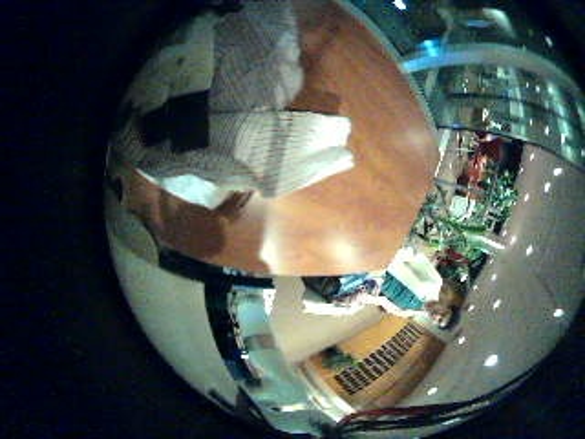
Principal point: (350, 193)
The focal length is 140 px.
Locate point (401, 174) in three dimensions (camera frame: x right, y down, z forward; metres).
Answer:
(0.159, -0.058, 0.415)

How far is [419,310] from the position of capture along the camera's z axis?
2.505 ft

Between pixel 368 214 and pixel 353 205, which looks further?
pixel 368 214

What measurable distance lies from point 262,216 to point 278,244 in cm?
6.9

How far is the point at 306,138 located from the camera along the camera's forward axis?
8.48 inches

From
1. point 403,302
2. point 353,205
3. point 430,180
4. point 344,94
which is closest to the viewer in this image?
point 344,94

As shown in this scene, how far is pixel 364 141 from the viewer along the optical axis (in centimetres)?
29.5

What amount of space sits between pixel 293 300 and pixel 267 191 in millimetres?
1784

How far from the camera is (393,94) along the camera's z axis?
0.304 m

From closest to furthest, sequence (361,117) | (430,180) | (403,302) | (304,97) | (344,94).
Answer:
1. (304,97)
2. (344,94)
3. (361,117)
4. (430,180)
5. (403,302)

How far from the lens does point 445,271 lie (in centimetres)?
437.1

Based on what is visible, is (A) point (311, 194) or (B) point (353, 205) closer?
(A) point (311, 194)

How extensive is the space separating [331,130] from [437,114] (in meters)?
1.230

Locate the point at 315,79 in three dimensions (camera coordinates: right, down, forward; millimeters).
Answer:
(-62, -200, 193)

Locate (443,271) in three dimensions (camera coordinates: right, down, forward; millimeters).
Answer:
(3759, 3185, 4416)

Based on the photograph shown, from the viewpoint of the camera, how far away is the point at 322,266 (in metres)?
0.333

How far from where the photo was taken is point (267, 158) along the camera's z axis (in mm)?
188

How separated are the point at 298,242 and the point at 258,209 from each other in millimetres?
111

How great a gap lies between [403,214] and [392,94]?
404mm

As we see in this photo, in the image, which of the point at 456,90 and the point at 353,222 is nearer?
the point at 353,222

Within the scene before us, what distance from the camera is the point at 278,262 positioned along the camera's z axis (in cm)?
25.5

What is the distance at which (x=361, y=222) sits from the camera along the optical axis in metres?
0.367

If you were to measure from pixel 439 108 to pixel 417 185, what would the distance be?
1.025 metres
